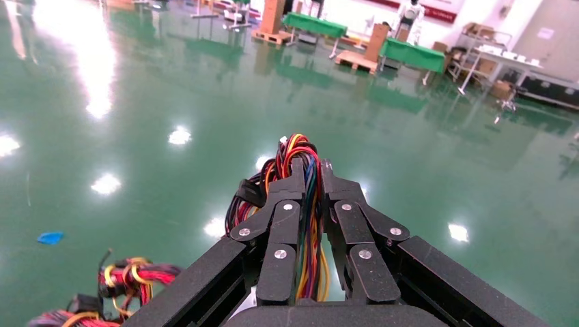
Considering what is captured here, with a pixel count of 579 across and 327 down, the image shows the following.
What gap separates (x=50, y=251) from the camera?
1.35m

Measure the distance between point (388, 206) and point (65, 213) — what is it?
2.11m

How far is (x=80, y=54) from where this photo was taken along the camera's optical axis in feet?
10.88

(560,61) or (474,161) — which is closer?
(474,161)

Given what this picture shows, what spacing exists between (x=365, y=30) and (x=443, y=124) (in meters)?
4.53

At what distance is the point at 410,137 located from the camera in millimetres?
3780

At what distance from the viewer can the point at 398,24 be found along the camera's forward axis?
261.95 inches

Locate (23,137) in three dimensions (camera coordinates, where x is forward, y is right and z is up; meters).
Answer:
(1.939, -1.767, 0.189)

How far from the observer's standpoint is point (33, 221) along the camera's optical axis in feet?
4.78

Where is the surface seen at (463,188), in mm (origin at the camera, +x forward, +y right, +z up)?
(2969, 1724, -219)

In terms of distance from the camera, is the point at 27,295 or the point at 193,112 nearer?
the point at 27,295

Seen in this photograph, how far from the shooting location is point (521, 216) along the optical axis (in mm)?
2771

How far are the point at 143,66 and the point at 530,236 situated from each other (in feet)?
14.18

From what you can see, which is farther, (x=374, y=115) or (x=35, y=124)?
(x=374, y=115)

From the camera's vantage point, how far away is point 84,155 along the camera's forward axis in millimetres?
1948

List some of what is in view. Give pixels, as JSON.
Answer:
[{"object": "coloured wires", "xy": [300, 153]}]

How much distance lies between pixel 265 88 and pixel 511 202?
3073 millimetres

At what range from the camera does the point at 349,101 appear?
170.73 inches
